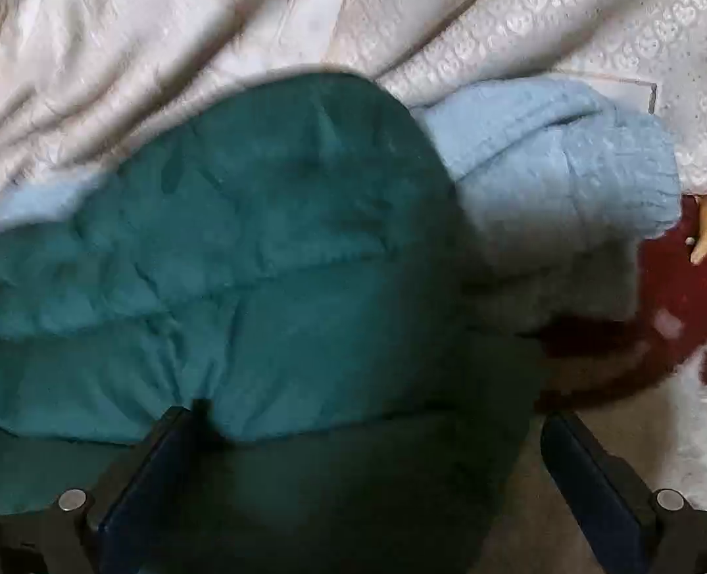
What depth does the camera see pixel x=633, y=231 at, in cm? 13 cm
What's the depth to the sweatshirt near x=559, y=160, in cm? 15 cm
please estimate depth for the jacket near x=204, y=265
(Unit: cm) 13 cm
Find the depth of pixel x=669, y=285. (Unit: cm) 16 cm
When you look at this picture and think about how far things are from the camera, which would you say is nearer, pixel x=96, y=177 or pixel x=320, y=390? pixel x=320, y=390
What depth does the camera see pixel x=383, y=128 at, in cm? 14 cm
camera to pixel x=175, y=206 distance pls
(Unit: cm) 14 cm
